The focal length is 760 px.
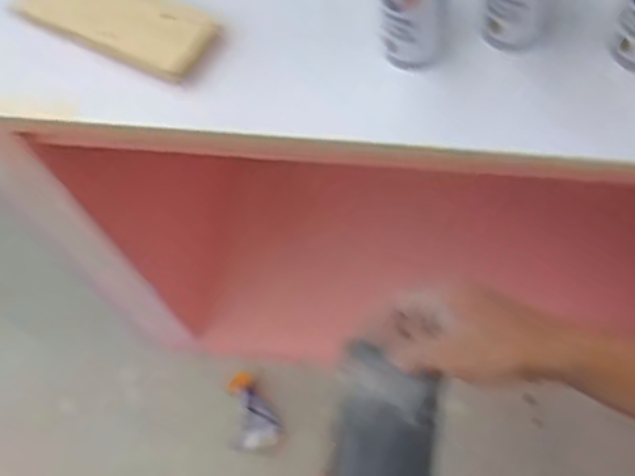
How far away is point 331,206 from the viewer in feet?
4.320

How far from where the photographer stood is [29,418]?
147.1 cm

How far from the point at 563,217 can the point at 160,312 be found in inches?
27.54

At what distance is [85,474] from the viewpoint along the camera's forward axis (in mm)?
1446

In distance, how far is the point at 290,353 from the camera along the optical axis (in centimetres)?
140.2

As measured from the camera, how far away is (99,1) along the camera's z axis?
2.680ft

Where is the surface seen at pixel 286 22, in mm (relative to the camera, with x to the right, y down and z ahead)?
(-33, -249, 894)

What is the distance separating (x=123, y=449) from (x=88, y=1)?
2.965ft

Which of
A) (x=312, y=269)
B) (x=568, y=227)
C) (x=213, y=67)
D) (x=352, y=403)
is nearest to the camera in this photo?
(x=352, y=403)

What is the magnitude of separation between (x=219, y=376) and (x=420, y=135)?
0.758 m

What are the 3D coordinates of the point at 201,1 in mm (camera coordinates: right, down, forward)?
(-130, -271, 900)

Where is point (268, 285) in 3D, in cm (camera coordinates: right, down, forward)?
(-8.4, 8.5, 138.2)

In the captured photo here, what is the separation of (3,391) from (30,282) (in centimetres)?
22.7

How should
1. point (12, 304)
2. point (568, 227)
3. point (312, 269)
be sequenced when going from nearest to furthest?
point (568, 227), point (312, 269), point (12, 304)

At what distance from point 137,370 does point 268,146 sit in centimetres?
89.0

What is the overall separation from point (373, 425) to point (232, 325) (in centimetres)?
90.0

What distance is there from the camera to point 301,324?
1.394 metres

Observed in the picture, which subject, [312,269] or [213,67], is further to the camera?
[312,269]

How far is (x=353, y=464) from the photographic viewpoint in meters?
0.517

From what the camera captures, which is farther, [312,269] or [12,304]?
[12,304]

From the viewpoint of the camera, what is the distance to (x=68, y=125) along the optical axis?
0.790 metres

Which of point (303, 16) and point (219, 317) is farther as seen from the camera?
point (219, 317)

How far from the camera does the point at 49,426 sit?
1.468 m
